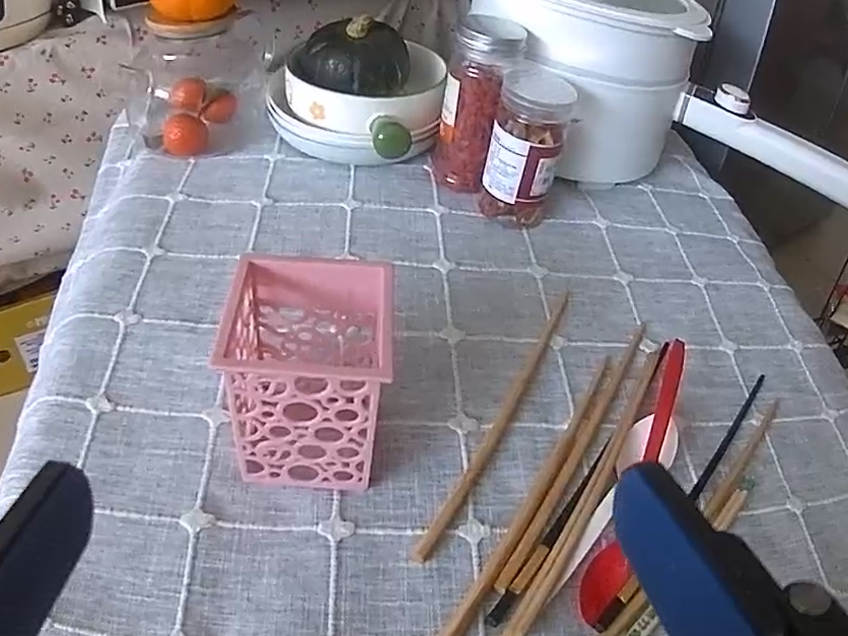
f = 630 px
1. In the picture, would the white cooker be moved right or left to get to the long handle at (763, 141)?
Right
2. On the screen, to get to the long handle, which vertical direction does the pink basket at (306, 329) need to take?
Up
3. Would a robot that picked up the green squash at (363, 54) and carried it to the pink basket at (306, 329) need to move it farther from the camera or closer to the camera?
Closer
4. On the screen, which way vertically is the pink basket at (306, 329) from the white cooker? Up or down?
Down
5. The pink basket at (306, 329) stays where it is. Does the long handle need to be moved left or right to reach it?
Left
6. To reach the green squash, which way would the long handle need to slide across the image, right or left?
Left
